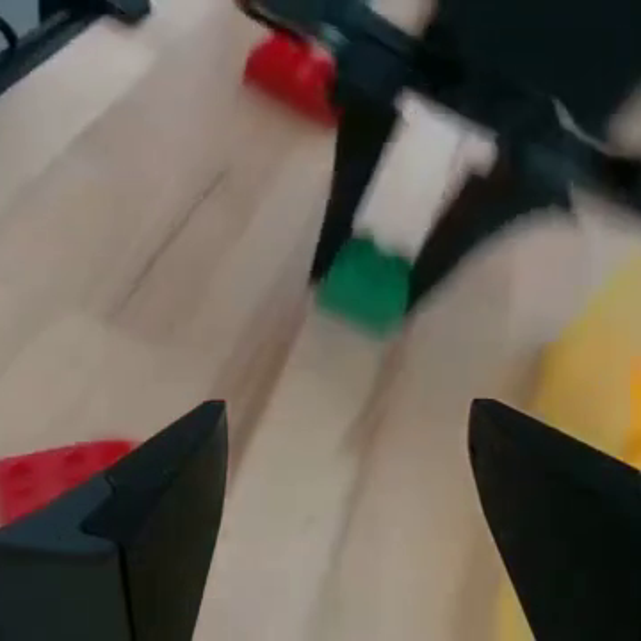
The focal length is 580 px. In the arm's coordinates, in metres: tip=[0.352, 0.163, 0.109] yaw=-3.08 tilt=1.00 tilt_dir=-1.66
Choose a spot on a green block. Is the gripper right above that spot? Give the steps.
Green block: at (365, 285)
Where the gripper would land: (247, 558)
Offset right in the image ≈ 0.033 m
Offset up in the image ≈ 0.091 m
Image right, in the arm's axes = (cos(yaw), sin(yaw)) = (cos(-3.08), sin(-3.08)) = (-0.998, -0.062)
Image up, in the arm's axes = (-sin(yaw), cos(yaw)) = (0.062, -0.998)
Move = offset right × image right + offset up × image up = 0.033 × (-0.998, -0.062) + 0.091 × (0.062, -0.998) = (-0.027, -0.093) m
Goal = tip + move = (0.352, 0.163) + (-0.027, -0.093) = (0.325, 0.070) m
Length of the move = √((-0.027)² + (-0.093)²) = 0.097 m
Lined up (within 0.02 m)? 0.097 ≥ 0.02, so no
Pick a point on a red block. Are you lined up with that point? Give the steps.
Red block: at (32, 478)
Where the gripper would land: (247, 558)
Offset right in the image ≈ -0.070 m
Offset up in the image ≈ 0.013 m
Image right, in the arm's axes = (cos(yaw), sin(yaw)) = (cos(-3.08), sin(-3.08)) = (-0.998, -0.062)
Image up, in the arm's axes = (-sin(yaw), cos(yaw)) = (0.062, -0.998)
Move = offset right × image right + offset up × image up = -0.070 × (-0.998, -0.062) + 0.013 × (0.062, -0.998) = (0.071, -0.009) m
Goal = tip + move = (0.352, 0.163) + (0.071, -0.009) = (0.423, 0.154) m
Length of the move = √(0.071² + (-0.009)²) = 0.072 m
Lined up (within 0.02 m)? 0.072 ≥ 0.02, so no
